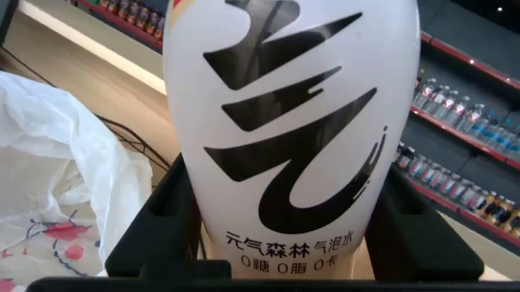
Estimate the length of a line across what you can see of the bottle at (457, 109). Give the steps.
Actual size ~ 20.0 cm
Edge pixels: (446, 124), (468, 96)
Apparent size = sqrt((468 - 446)**2 + (124 - 96)**2) = 36 px
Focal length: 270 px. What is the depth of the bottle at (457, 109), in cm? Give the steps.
Distance = focal length * actual size / apparent size = 270 * 20.0 / 36 = 150.0 cm
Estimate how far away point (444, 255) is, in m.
0.066
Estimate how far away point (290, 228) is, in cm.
7.4
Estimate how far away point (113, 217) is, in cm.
29.0
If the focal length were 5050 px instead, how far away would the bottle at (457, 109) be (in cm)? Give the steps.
Distance = focal length * actual size / apparent size = 5050 * 20.0 / 36 = 2805.6 cm
